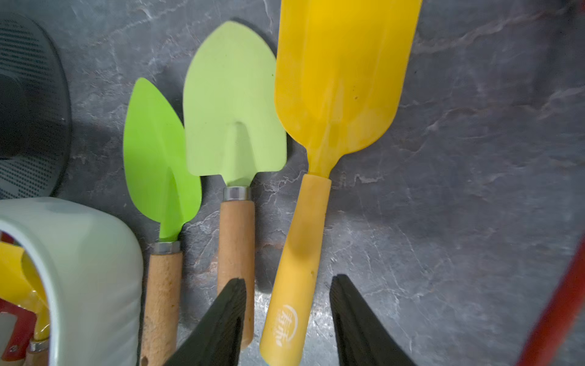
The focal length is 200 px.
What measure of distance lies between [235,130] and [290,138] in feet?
0.129

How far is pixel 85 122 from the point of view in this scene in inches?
7.62

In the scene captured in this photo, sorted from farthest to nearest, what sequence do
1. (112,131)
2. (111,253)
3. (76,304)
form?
1. (112,131)
2. (111,253)
3. (76,304)

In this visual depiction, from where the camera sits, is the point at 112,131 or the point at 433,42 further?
the point at 112,131

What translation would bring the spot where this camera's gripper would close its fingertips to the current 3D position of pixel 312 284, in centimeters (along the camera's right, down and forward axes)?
(1.3, 0.6, 2.0)

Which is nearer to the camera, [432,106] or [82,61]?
[432,106]

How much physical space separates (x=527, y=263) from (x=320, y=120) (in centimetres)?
12.9

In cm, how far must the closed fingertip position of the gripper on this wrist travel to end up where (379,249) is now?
6.4

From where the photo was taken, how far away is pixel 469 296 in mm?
114

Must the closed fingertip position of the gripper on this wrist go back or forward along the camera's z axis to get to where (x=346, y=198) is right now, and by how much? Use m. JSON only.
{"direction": "forward", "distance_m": 0.034}

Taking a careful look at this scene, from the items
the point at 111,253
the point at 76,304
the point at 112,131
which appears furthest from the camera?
the point at 112,131

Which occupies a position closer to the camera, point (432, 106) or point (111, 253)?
point (432, 106)

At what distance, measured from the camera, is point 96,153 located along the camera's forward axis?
191mm

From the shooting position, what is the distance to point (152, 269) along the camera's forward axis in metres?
0.150

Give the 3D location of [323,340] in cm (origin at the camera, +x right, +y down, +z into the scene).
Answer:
(2.4, 10.4, 13.9)

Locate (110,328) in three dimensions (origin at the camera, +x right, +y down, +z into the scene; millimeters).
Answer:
(-132, 105, 152)

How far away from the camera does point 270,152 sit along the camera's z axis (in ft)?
0.453

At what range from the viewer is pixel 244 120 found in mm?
142

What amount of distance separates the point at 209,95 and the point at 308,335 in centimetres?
17.1

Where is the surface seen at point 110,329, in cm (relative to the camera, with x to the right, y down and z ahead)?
(-13.3, 10.6, 15.3)

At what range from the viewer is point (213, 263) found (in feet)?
0.529

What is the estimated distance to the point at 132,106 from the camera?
0.508ft

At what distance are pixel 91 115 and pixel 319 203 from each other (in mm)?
225

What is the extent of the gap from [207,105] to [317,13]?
88mm

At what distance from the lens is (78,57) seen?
19.1cm

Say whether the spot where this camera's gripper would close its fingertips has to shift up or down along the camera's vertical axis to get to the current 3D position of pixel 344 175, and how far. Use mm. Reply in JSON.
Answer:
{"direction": "up", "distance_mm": 51}

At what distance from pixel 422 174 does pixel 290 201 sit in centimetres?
8.0
